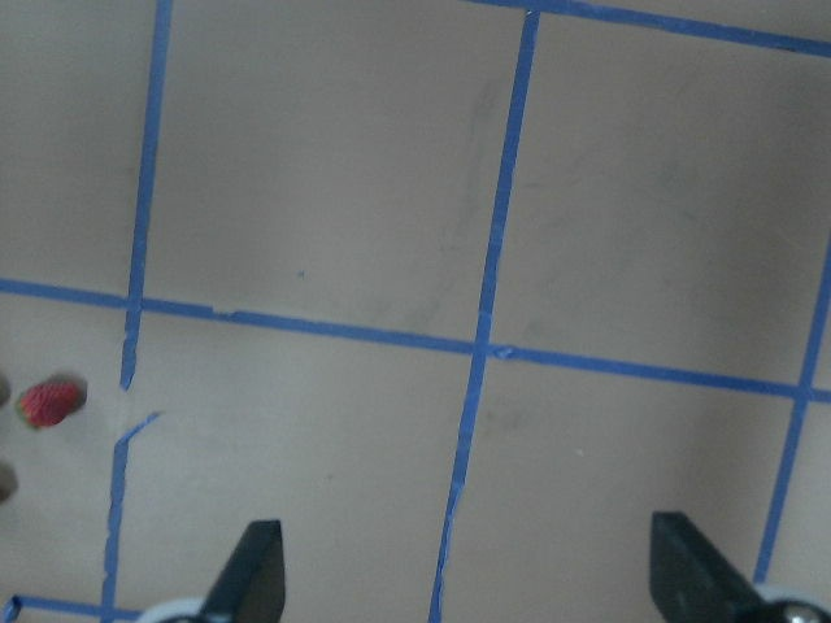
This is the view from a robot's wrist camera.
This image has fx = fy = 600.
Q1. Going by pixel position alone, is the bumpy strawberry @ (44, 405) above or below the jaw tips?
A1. above

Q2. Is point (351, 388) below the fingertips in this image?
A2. no

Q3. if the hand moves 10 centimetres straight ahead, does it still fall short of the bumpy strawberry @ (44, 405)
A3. yes

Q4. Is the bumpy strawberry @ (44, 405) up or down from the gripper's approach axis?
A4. down

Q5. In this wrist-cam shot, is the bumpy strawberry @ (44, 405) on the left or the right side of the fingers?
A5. left

